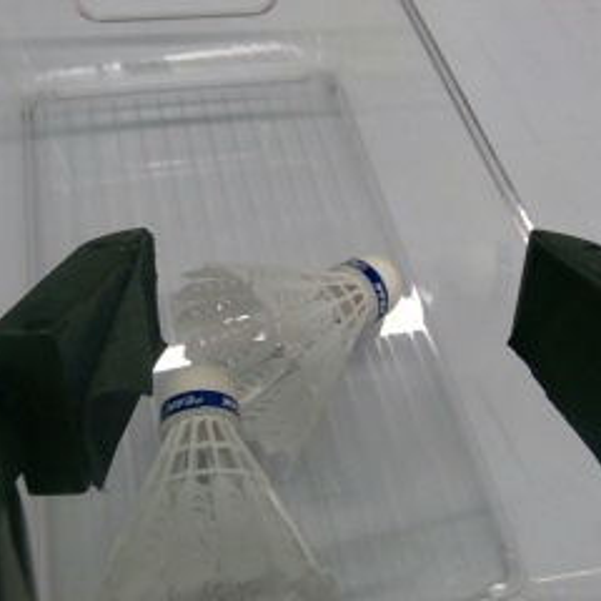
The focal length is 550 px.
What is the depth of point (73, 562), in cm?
16.9
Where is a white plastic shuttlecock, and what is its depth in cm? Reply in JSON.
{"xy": [271, 324], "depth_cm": 17.4}
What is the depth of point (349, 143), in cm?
26.7
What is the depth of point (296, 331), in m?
0.175
